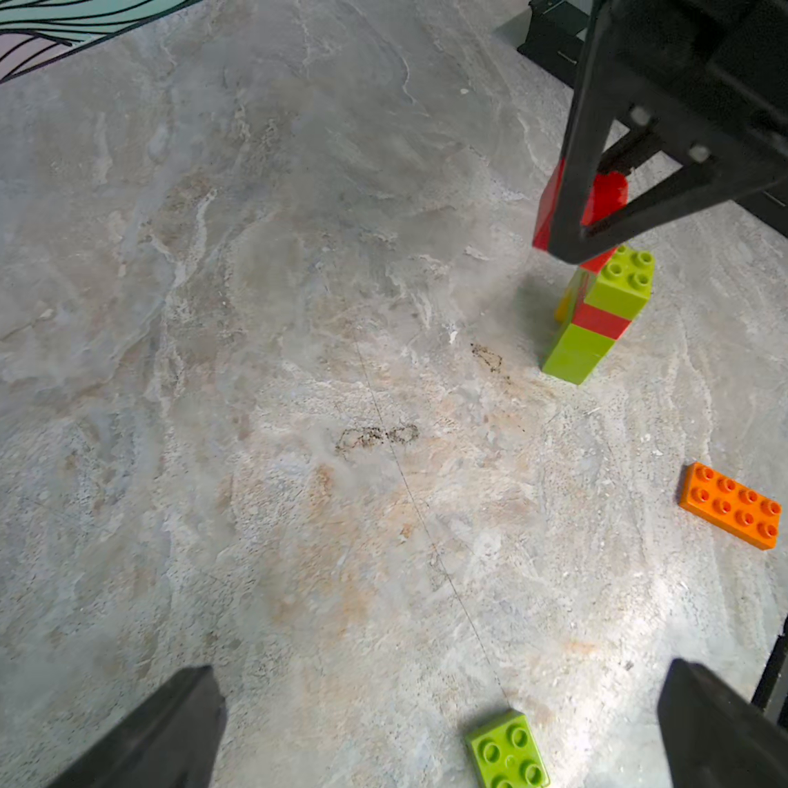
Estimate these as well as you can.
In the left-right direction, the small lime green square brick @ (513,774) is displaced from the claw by 4 centimetres right.
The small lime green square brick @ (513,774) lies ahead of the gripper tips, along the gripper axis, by 8 centimetres.
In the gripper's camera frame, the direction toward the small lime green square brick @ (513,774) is down.
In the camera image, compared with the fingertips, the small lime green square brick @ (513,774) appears lower.
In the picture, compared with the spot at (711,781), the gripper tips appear higher.
